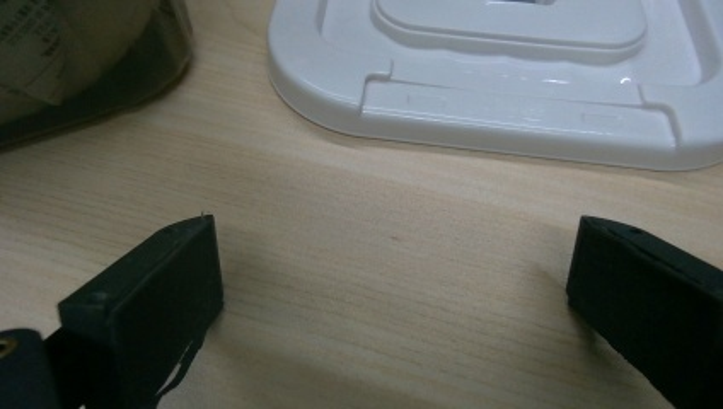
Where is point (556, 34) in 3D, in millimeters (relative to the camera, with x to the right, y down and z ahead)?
(67, -58, 126)

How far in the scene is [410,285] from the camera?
3.90 inches

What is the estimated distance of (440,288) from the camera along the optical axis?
0.099 meters

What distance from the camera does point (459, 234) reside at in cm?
10.6

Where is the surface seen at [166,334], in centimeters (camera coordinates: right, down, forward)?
(-3.3, 2.2, 6.2)

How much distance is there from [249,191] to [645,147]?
119 mm

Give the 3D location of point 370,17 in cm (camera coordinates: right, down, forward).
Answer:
(0.4, -6.8, 13.5)

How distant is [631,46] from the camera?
0.125 meters

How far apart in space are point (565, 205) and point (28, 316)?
151 millimetres

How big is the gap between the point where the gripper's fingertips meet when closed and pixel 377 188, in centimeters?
1.2

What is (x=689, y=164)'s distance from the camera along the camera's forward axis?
0.112m

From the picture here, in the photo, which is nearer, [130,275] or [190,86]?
[130,275]

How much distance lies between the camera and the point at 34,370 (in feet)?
0.146

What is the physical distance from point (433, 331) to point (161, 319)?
6.2cm

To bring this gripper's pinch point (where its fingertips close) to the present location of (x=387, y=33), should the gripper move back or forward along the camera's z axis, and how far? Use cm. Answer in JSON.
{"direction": "forward", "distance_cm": 1.9}

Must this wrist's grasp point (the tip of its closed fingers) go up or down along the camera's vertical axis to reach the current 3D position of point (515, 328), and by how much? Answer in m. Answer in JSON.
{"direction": "down", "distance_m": 0.025}

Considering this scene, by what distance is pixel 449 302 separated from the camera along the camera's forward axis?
3.82 inches

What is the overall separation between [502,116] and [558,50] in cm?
3.8

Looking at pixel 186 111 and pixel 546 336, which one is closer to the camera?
pixel 546 336

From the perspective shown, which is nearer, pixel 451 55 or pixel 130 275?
pixel 130 275

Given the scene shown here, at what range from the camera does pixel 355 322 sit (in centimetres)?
9.5

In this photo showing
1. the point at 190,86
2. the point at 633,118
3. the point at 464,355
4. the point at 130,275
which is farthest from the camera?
the point at 190,86

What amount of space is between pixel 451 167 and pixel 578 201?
39 millimetres

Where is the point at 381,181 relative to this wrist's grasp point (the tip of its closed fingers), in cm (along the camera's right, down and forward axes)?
(-0.3, -1.4, 0.2)

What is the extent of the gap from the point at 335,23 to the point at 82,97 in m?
0.087

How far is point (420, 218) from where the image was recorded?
10.8 cm

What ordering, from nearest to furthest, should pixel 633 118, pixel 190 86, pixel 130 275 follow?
pixel 130 275 → pixel 633 118 → pixel 190 86
